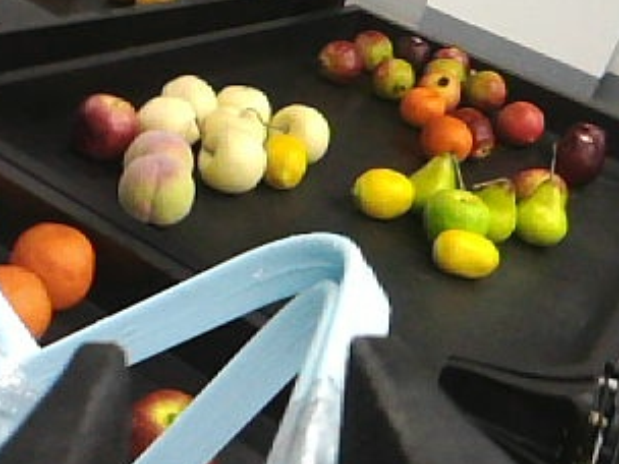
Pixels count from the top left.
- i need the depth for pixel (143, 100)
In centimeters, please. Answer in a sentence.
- The z-distance from the camera to pixel (143, 100) is 141.7 centimeters.
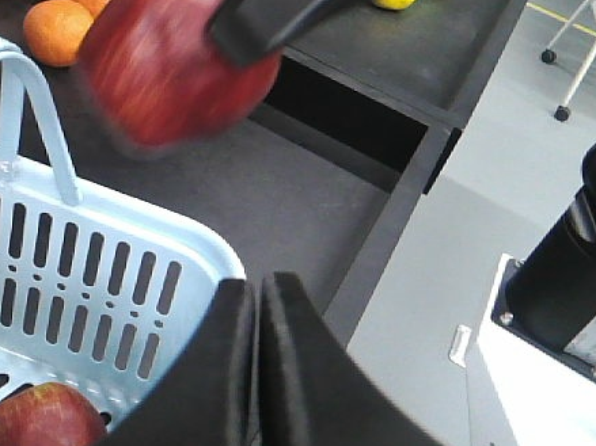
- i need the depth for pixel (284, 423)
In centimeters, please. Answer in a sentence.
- The z-distance from the camera to pixel (284, 423) is 8.0 centimeters.
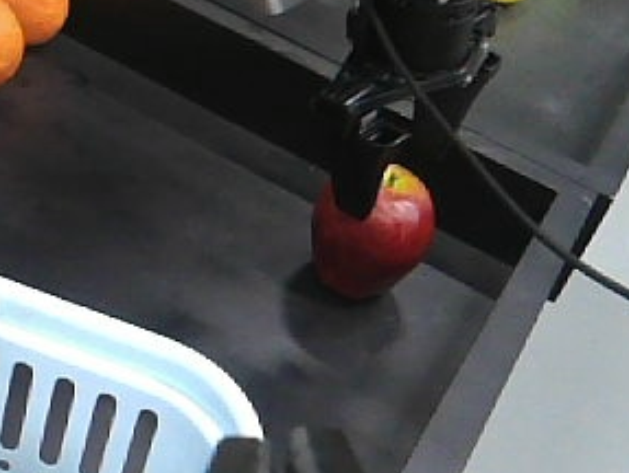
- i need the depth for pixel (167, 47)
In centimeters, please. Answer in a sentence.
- The z-distance from the camera to pixel (167, 47) is 81.1 centimeters.
